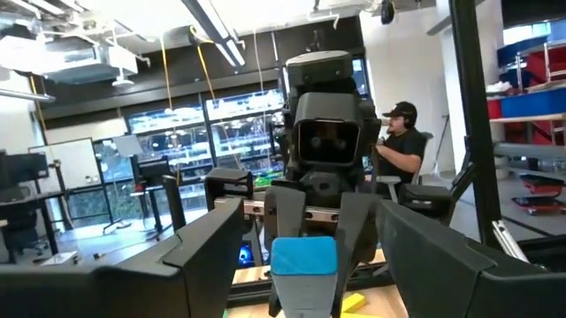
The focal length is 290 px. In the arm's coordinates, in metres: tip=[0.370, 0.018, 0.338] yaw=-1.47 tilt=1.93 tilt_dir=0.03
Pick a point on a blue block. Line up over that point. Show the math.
Blue block: pixel (303, 255)
Spot straight below the gripper: (318, 246)
Gap right in the image ≈ -0.006 m
Gap up in the image ≈ -0.003 m
Image right, in the arm's axes = (cos(yaw), sin(yaw)) = (cos(-1.47), sin(-1.47)) = (0.101, -0.995)
Image up, in the arm's axes = (-sin(yaw), cos(yaw)) = (0.995, 0.101)
Move = gap right * image right + gap up * image up = -0.006 * (0.101, -0.995) + (-0.003) * (0.995, 0.101) = (-0.004, 0.006) m
New position = tip + move = (0.370, 0.018) + (-0.004, 0.006) = (0.366, 0.024) m
Distance to move = sqrt((-0.004)^2 + 0.006^2) = 0.007 m
Lined up already (within 0.02 m)? 0.007 < 0.02, so yes
